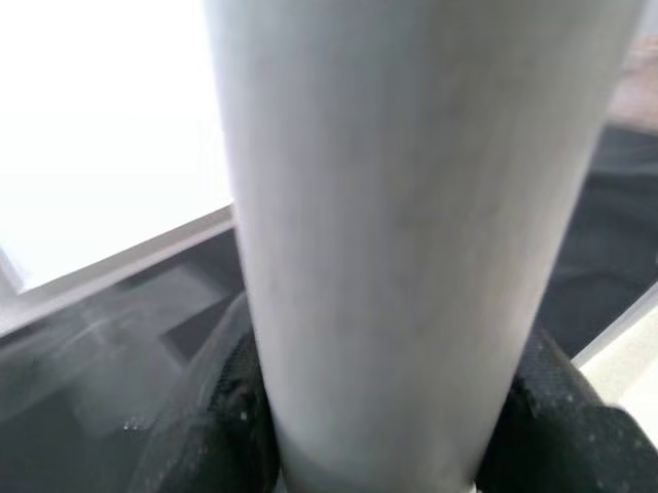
Give me the depth of the surface at column 229, row 365.
A: 6.2 cm
B: 9.7 cm
C: 4.0 cm
Answer:
A
depth check: the tube at column 412, row 226 beyond the surface at column 52, row 351?
A: Yes
B: No
Answer:
B
The surface at column 466, row 478 or the surface at column 400, row 84: which one is nearer the camera?
A: the surface at column 466, row 478
B: the surface at column 400, row 84
Answer:
B
What distance separates the surface at column 500, row 446 from the camera?
A: 6.1 cm
B: 11.6 cm
Answer:
A
What's the distance from my viewpoint to the surface at column 337, row 297?
A: 5.2 cm
B: 1.2 cm
C: 2.5 cm
Answer:
A
Would you say the surface at column 419, row 261 lies more than 3 cm from where the camera is?
A: Yes
B: No
Answer:
A
